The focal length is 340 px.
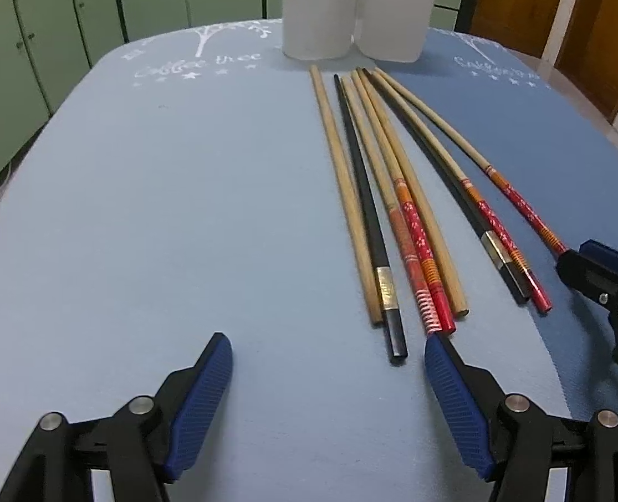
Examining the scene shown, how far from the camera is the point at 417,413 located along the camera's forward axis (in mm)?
109

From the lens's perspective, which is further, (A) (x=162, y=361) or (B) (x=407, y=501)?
(A) (x=162, y=361)

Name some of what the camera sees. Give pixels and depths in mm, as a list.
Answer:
- light blue cloth (134,201): 172 mm

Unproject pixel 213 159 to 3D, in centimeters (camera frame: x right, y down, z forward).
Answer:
(-5.7, -5.4, 19.3)

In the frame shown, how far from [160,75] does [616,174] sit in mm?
441

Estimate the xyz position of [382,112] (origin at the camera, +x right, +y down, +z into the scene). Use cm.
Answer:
(5.0, -9.6, 21.8)

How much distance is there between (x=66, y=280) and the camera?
141mm

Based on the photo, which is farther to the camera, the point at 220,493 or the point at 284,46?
the point at 284,46

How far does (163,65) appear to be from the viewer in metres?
0.29

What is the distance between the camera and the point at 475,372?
86mm

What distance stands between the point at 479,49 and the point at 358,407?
45.4cm

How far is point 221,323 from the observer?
131 mm

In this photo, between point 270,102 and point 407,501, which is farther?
point 270,102

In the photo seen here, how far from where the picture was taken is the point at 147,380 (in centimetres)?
11.5

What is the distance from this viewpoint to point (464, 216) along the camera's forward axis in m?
0.17

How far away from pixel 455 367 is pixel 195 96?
0.845 feet

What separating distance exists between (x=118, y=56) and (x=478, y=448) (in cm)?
47.5

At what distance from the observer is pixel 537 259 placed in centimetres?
15.1
